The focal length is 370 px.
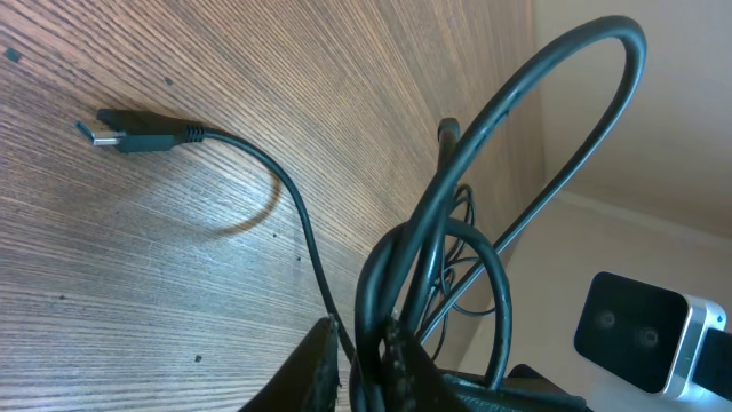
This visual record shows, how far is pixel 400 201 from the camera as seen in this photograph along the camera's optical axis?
376 millimetres

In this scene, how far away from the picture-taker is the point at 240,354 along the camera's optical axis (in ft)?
0.875

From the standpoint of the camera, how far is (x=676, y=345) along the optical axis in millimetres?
139

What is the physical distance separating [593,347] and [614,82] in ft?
1.674

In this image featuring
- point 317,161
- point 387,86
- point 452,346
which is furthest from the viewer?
point 452,346

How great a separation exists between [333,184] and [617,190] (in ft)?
2.454

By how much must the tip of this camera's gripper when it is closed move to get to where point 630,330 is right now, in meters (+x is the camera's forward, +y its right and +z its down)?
(0.059, 0.112, 0.018)

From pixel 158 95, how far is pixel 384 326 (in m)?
0.149

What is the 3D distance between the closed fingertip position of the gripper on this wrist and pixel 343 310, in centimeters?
27.4

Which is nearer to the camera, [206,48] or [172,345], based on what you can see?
[206,48]

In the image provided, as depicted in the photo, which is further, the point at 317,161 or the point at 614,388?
the point at 317,161

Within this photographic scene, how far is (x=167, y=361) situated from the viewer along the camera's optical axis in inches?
8.62

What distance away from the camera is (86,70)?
0.143 m

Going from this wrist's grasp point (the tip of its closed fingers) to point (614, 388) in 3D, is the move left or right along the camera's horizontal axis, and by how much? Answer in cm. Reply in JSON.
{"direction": "right", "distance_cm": 10.8}

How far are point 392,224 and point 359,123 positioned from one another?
13.1 centimetres

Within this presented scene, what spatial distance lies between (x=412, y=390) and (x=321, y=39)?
217 mm

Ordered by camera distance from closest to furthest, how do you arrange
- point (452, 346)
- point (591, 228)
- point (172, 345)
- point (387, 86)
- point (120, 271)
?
point (120, 271), point (172, 345), point (387, 86), point (452, 346), point (591, 228)

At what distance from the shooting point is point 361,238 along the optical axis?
34.2cm

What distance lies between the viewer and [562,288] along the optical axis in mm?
829

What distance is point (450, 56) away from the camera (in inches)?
13.99

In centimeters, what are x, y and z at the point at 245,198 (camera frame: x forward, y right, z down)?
(22.4, -7.3, -0.5)

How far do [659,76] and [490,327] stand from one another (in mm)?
611

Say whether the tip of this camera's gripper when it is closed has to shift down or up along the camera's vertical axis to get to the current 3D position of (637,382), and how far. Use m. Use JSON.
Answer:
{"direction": "down", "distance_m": 0.037}

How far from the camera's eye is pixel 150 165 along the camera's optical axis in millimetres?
174

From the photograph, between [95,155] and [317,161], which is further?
[317,161]

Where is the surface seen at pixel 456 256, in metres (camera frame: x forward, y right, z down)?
(0.544, 0.132, 0.073)

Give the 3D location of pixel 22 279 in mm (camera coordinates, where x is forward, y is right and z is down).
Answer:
(149, -140, 30)
